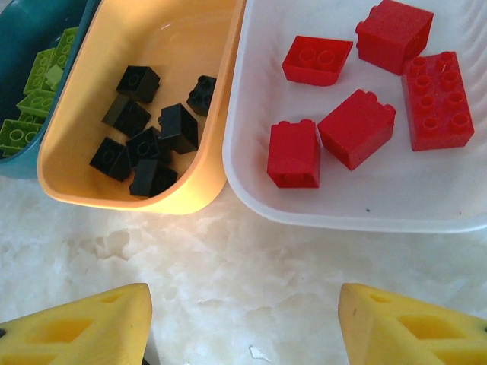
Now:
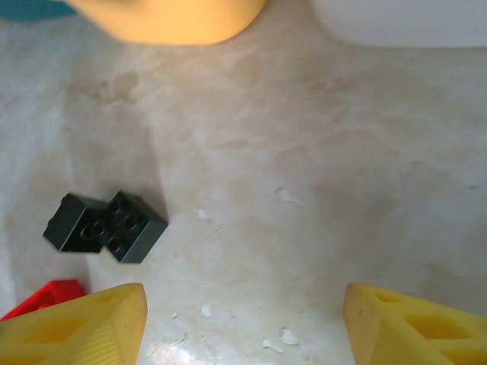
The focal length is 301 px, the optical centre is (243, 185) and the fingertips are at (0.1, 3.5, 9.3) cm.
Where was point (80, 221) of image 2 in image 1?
out of view
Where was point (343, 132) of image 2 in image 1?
[296, 295]
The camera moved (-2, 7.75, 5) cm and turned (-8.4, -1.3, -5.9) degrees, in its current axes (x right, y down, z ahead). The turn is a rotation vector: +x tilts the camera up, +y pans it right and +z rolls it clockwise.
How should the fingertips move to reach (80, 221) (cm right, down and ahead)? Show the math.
Same point in image 1: out of view, so can't triangulate
Depth ≈ 17.5 cm
Right of the camera = (x − centre x) × depth ÷ focal length = (80 − 243) × 17.5 ÷ 301 = -9.5 cm
Down from the camera = (y − centre y) × depth ÷ focal length = (221 − 185) × 17.5 ÷ 301 = 2.1 cm
From the fingertips = (right, down, depth) − fingertips = (-9.5, 2.1, 17.5) − (0.1, 3.5, 9.3) = (-9.6, -1.4, 8.2) cm
Is that point where the fingertips would close? no
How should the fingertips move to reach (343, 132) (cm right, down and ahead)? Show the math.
Same point in image 1: (296, 295)
Lens distortion: small
Corrected for the turn = (296, 295) rotated by (8.4, 1.3, 5.9) degrees = (292, 253)
Parallax in y = 253 − 132 = 121 px
Pixels from centre = 253 − 185 = 68 px
Depth = (focal length × move down − pixels from centre × move ahead) ÷ parallax = (301 × 7.75 − 68 × 5) ÷ 121 = (2332.75 − 340) ÷ 121 = 1992.75 ÷ 121 = 16.5 cm
Right of the camera = (x − centre x) × depth ÷ focal length = (343 − 243) × 16.5 ÷ 301 = 5.5 cm
Down from the camera = (y − centre y) × depth ÷ focal length = (132 − 185) × 16.5 ÷ 301 = -2.9 cm
From the fingertips = (right, down, depth) − fingertips = (5.5, -2.9, 16.5) − (0.1, 3.5, 9.3) = (5.4, -6.4, 7.2) cm
Is that point where the fingertips would close? no
